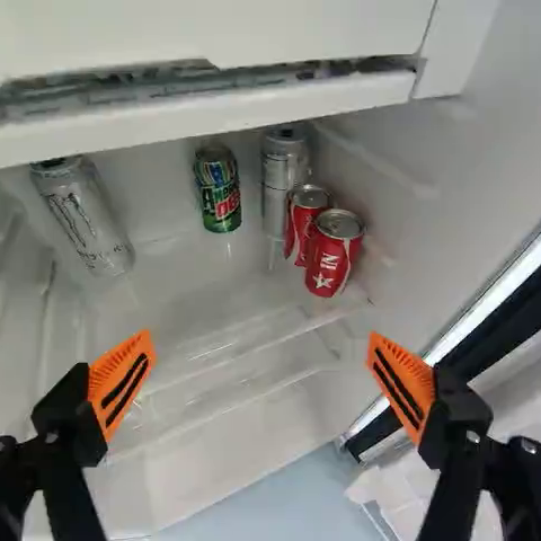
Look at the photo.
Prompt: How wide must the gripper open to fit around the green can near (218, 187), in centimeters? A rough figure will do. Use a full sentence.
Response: The green can near (218, 187) has a width of 6 centimeters.

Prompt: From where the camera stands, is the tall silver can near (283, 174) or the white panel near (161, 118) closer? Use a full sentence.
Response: In this photo, of the tall silver can near (283, 174) and the white panel near (161, 118), the one closer to the camera is the white panel.

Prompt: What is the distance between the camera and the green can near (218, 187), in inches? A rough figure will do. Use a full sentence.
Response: The estimated depth of the green can near (218, 187) from the camera is 15 inches.

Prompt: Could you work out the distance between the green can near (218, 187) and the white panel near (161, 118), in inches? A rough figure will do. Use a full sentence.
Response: Between the green can near (218, 187) and the white panel near (161, 118), the distance is 10 inches.

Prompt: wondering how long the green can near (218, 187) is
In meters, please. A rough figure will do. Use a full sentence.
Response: A ruler laid along the green can near (218, 187) would read about 0.13 meters.

